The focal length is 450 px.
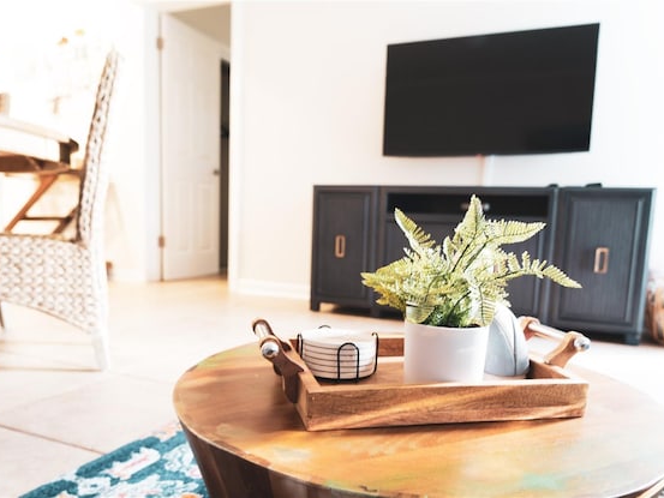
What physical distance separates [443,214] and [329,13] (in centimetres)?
149

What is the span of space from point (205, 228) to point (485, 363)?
363cm

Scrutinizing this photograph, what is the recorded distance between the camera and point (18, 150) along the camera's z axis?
1.24 metres

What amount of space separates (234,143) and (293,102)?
0.50 m

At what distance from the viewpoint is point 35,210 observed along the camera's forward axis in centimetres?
368

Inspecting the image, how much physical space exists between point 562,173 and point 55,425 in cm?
246

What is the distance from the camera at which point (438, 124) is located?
2.49 meters

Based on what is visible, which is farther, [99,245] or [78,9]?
[78,9]

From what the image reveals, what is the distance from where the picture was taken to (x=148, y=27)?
3.36 meters

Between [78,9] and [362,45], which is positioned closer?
[362,45]

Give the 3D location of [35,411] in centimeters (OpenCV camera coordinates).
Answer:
(-75, 41, 114)

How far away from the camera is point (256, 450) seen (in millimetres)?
419

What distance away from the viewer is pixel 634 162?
7.51ft

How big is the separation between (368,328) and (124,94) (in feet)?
8.80

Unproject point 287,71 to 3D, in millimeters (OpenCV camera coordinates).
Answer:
(-292, -1170, 2964)

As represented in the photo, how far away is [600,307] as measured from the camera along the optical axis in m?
2.06

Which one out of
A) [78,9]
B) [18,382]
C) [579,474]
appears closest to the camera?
[579,474]

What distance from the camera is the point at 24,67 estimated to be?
3637 mm

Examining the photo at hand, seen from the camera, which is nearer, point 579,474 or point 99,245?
point 579,474

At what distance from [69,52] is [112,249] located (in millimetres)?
1543

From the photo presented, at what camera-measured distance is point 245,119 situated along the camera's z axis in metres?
3.10

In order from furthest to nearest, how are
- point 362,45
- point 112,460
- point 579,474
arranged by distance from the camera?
point 362,45 → point 112,460 → point 579,474

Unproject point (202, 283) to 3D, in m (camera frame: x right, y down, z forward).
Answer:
(-1.01, 0.27, 3.49)
